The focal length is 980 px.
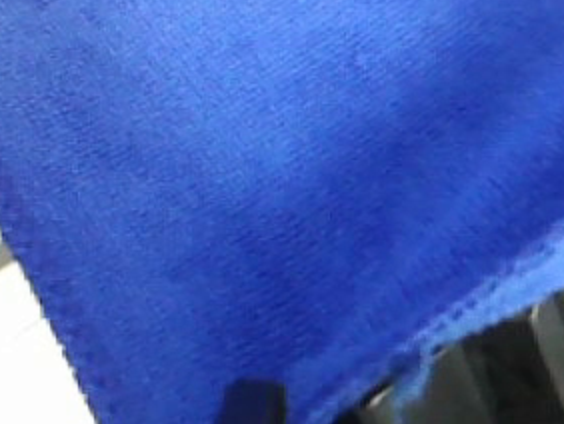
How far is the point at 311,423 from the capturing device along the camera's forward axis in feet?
0.343

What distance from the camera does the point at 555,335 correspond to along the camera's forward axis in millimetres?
319

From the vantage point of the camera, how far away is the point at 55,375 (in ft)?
1.561

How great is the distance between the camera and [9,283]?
469mm
